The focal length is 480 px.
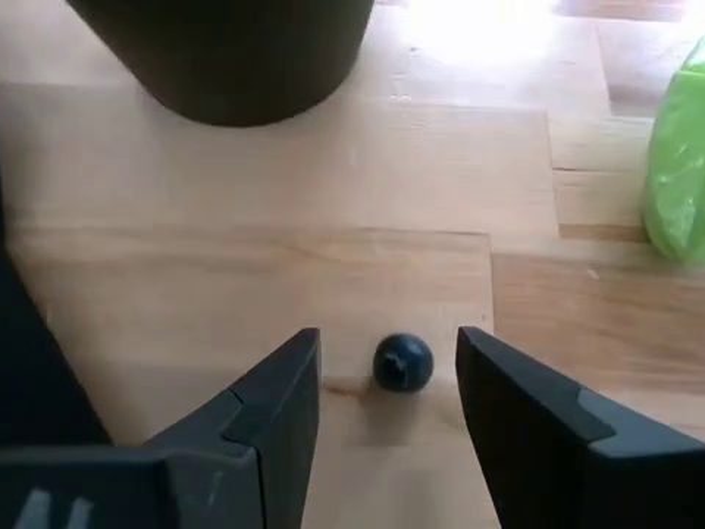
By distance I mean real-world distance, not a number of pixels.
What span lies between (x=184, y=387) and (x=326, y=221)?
0.062 m

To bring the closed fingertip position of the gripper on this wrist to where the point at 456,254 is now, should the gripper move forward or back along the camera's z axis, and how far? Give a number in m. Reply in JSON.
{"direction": "forward", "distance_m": 0.032}

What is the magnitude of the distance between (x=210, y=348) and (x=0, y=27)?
0.472 ft

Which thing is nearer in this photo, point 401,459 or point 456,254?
point 401,459

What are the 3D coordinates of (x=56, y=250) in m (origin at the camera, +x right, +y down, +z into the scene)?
(-0.087, -0.004, 0.138)

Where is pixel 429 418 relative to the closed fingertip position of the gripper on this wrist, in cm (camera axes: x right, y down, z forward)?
(1.0, 2.1, 1.5)

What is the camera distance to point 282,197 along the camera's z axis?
147mm

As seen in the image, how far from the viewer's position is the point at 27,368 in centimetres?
11.3

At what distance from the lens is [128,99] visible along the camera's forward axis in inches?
6.22

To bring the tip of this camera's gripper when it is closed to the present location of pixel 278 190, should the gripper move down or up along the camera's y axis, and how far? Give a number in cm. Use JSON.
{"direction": "up", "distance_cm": 4.2}

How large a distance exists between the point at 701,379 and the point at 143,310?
0.155 m

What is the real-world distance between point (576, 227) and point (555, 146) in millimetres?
29

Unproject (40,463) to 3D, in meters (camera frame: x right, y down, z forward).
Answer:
(-0.023, 0.015, 0.035)

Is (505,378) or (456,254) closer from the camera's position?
(505,378)

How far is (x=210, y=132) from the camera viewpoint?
0.154 meters

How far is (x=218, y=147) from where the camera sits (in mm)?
152

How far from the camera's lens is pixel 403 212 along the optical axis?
0.478 ft

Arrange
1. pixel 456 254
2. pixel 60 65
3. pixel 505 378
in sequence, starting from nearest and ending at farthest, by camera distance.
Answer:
pixel 505 378
pixel 456 254
pixel 60 65

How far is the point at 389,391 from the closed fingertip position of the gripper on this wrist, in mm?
23

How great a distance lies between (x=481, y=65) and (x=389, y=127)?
4.2 centimetres

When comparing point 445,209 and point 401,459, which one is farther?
point 445,209

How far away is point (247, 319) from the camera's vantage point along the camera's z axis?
133 millimetres

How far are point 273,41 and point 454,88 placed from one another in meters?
0.071

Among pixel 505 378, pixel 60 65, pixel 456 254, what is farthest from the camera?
pixel 60 65

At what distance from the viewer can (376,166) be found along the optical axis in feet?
0.497

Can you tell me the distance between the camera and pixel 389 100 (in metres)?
0.161

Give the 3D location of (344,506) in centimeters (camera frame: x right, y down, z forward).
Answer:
(-0.2, 6.0, 11.7)
